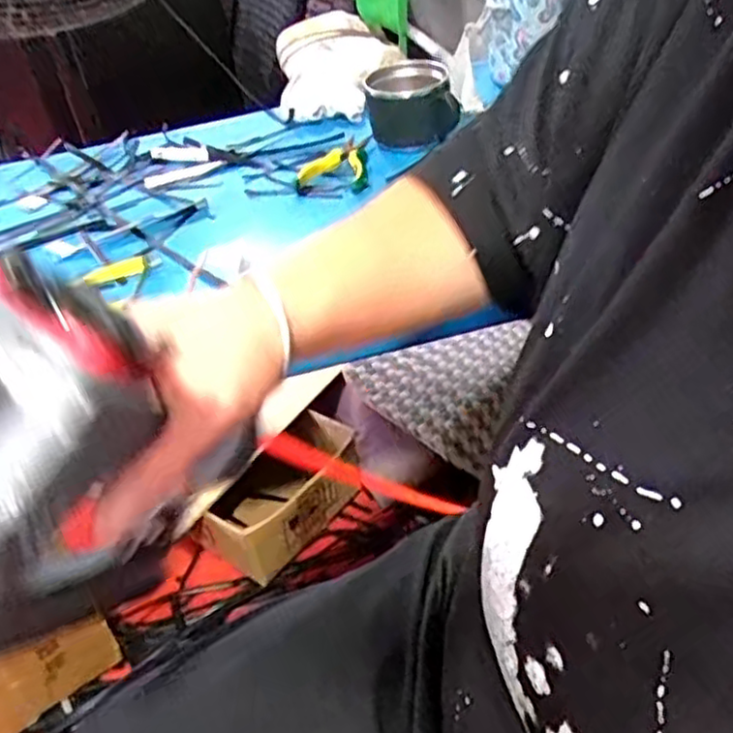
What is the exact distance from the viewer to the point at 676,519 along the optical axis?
0.197 m

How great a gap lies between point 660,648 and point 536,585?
0.147 ft

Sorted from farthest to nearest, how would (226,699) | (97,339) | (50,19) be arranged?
(50,19)
(226,699)
(97,339)

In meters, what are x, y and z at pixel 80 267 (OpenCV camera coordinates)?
(-0.324, -0.112, 0.816)

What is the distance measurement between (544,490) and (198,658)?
10.39 inches

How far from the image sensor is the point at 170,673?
411 millimetres

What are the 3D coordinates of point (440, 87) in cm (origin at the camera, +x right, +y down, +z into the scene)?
(9.0, -34.2, 86.8)

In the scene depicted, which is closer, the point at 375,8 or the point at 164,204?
the point at 164,204

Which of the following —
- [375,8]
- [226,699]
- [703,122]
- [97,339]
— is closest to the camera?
[97,339]

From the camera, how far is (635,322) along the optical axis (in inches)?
8.97

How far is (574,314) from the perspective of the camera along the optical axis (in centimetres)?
25.0

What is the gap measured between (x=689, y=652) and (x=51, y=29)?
123.1 cm

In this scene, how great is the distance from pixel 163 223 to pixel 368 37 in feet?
4.138

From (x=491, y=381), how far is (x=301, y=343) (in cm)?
79.7

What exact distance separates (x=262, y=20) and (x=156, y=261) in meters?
2.118

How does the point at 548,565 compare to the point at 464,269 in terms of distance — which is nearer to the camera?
the point at 548,565

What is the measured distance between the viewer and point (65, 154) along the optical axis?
3.456 feet

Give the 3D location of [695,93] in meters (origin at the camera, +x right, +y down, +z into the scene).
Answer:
(0.103, -0.085, 0.220)

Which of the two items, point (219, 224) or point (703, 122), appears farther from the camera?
point (219, 224)

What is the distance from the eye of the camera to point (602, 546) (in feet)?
0.701

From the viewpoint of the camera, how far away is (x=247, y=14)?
2.443m

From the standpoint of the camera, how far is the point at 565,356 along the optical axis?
247 millimetres

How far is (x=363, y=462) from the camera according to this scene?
1097 mm
